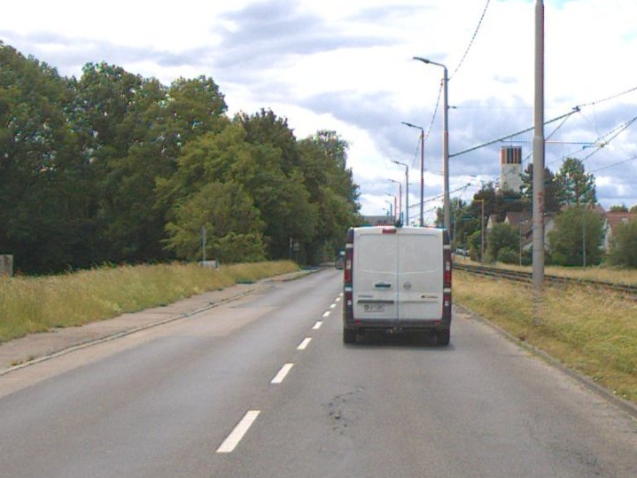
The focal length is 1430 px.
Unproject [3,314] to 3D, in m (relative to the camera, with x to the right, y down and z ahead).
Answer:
(-5.74, 1.32, 26.63)

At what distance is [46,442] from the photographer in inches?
480

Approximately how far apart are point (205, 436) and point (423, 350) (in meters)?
11.2

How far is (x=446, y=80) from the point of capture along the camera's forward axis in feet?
192

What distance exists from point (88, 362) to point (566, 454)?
37.5ft

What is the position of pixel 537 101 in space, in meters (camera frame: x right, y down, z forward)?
(4.07, -2.44, 26.43)

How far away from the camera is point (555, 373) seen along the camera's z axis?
1886 centimetres

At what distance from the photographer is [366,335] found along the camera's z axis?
78.1 feet

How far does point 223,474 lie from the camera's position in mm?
10020

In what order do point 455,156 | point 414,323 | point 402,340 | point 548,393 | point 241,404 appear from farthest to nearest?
1. point 455,156
2. point 402,340
3. point 414,323
4. point 548,393
5. point 241,404

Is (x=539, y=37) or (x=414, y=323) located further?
(x=539, y=37)

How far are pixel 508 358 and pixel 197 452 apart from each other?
1090 centimetres

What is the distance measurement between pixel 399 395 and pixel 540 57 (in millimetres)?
12243

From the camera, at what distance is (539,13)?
2654 cm

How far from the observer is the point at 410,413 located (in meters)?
14.0

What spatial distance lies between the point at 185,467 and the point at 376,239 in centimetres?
1313

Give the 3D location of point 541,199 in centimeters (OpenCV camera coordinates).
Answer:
(414, -69, 2637)

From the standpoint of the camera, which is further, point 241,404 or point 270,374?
point 270,374

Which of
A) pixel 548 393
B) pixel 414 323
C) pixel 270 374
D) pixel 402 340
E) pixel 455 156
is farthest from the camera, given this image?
pixel 455 156

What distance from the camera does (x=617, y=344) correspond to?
718 inches

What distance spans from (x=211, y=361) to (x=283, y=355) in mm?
1209

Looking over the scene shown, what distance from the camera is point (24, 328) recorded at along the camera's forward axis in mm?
26928

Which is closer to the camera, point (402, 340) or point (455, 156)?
point (402, 340)
